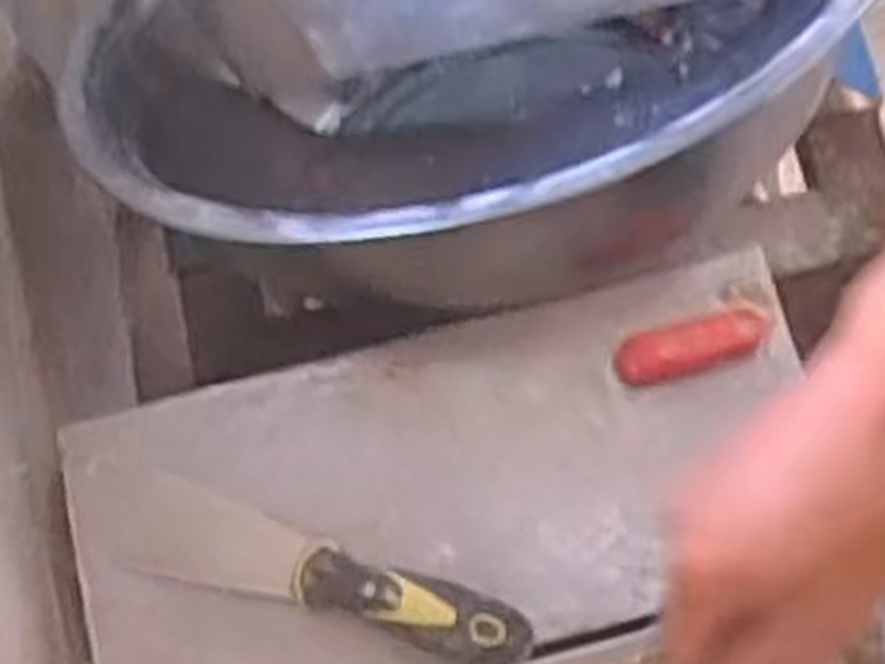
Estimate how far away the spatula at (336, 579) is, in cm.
64.3
